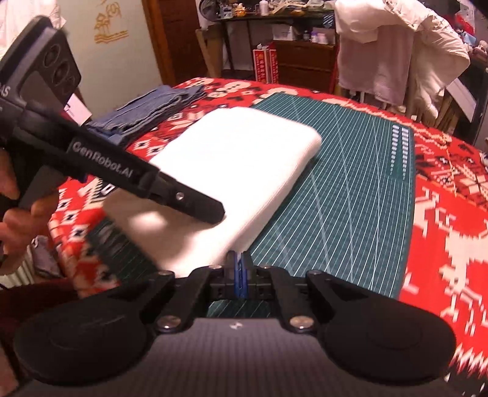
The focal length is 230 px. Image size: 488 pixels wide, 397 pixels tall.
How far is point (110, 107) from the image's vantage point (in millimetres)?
1354

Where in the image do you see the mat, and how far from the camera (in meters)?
[350, 199], 0.217 meters

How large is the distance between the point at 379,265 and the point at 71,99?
4.895 feet

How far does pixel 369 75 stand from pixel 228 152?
0.793m

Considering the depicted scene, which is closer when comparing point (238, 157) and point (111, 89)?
point (238, 157)

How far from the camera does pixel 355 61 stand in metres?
0.659

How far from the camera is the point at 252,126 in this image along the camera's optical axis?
0.251 metres

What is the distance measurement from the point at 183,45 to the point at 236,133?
8.073ft

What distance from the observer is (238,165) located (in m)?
0.210

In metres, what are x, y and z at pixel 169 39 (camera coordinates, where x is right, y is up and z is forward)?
(-0.674, 1.658, 1.833)

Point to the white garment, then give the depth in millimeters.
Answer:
[244, 159], 216 millimeters

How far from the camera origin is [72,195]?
0.291 meters

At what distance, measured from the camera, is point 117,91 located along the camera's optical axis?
1338 mm

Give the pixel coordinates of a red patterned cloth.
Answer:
(442, 244)

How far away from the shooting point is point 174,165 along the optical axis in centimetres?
22.2

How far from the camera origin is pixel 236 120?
0.264 meters

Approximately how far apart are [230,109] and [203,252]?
0.203 meters

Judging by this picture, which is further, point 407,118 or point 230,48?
point 230,48

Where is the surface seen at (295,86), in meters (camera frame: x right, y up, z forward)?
(0.496, 0.934, 1.634)

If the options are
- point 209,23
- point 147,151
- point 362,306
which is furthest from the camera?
point 209,23

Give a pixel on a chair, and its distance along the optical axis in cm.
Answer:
(396, 45), 48.1 cm
